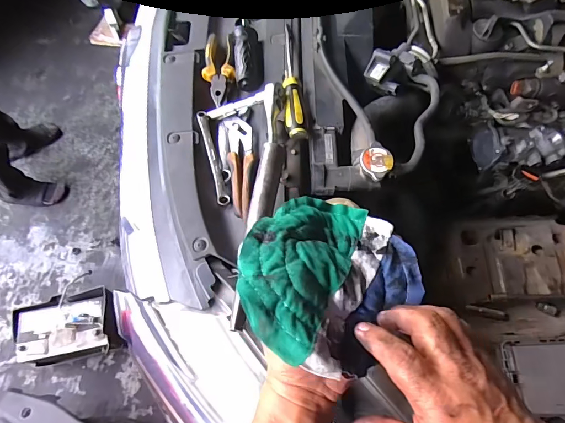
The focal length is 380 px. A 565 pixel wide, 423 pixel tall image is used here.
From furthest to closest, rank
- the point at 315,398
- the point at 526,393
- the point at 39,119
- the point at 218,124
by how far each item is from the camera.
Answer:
the point at 39,119 → the point at 218,124 → the point at 526,393 → the point at 315,398

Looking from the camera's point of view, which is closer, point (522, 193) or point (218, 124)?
point (218, 124)

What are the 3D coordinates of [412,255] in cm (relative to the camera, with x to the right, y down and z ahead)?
(12.9, 4.4, 36.7)

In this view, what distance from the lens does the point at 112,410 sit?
144.9cm

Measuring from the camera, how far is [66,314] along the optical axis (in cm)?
137.0

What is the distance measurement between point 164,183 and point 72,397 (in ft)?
4.288

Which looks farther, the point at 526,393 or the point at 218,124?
the point at 218,124

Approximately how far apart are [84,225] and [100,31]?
1071 millimetres

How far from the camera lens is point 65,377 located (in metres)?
1.496

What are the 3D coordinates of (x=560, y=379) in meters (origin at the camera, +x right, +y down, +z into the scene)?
(0.306, 0.185, 0.394)

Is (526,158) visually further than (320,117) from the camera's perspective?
Yes

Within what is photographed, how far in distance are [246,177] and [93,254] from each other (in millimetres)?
1368

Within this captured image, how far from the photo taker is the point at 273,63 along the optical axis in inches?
24.65

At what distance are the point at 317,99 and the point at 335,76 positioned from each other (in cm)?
4.7

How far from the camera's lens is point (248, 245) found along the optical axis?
340 mm

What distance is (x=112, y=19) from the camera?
80.18 inches

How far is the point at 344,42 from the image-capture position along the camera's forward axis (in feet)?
1.985

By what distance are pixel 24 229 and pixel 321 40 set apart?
5.540 feet

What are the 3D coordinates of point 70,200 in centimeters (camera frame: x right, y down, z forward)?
(-93.3, -4.8, 175.3)

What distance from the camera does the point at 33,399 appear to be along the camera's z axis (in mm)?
1182

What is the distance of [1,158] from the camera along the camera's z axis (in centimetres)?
157.2

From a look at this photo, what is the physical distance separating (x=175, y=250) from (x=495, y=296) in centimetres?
53.0

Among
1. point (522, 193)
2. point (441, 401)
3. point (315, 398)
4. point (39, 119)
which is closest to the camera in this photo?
point (441, 401)
